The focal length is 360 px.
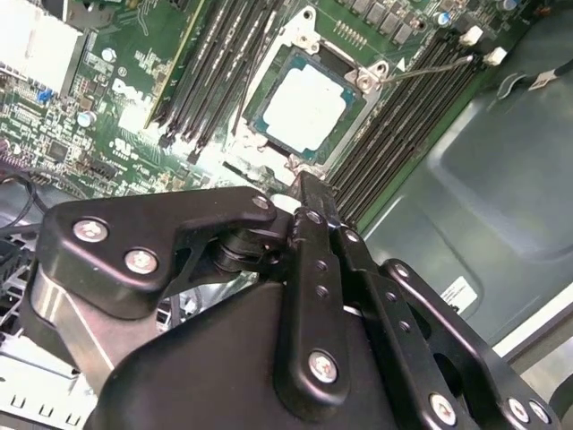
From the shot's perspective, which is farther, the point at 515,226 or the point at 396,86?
the point at 396,86

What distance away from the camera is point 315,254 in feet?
0.316

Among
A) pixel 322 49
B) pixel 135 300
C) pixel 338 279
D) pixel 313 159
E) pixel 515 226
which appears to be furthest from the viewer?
pixel 313 159

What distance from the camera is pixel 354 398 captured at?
67 millimetres

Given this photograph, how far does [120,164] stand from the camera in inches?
9.92

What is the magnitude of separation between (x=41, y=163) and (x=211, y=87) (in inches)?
5.37

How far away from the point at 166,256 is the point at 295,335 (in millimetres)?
31

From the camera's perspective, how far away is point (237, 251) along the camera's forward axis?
109 mm

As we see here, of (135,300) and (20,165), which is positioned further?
(20,165)

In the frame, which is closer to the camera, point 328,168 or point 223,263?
point 223,263

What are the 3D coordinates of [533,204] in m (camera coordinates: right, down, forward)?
(0.114, -0.004, 0.161)

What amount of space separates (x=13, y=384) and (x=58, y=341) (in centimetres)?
22.9

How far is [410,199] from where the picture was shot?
0.247 metres

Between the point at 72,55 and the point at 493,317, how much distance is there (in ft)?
0.868

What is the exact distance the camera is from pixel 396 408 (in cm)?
6.8

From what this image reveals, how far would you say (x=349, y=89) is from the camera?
22.6 cm

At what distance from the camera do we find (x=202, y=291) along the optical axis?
1.062 feet

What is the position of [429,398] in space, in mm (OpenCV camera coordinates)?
(27, 35, 66)

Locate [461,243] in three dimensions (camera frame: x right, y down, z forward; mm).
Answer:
(92, 16, 185)

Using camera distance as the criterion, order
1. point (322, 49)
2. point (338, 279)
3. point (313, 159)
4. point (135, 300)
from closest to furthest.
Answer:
1. point (135, 300)
2. point (338, 279)
3. point (322, 49)
4. point (313, 159)

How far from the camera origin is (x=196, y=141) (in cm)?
24.3

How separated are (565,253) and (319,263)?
105mm
